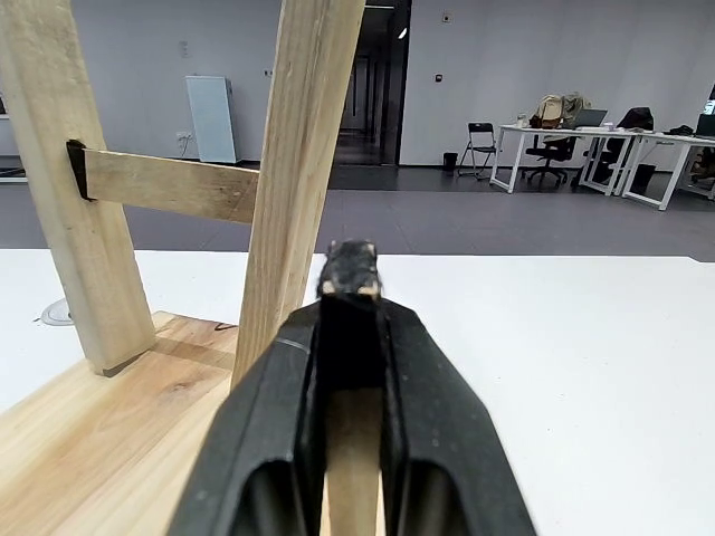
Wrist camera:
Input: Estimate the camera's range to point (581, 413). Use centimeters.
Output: 26.1
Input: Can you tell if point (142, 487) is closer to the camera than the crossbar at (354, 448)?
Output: no
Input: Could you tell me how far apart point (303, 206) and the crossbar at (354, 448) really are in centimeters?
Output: 8.7
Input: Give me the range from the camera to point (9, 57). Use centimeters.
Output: 15.7
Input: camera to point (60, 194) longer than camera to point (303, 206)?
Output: yes
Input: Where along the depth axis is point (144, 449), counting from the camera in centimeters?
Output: 20.5
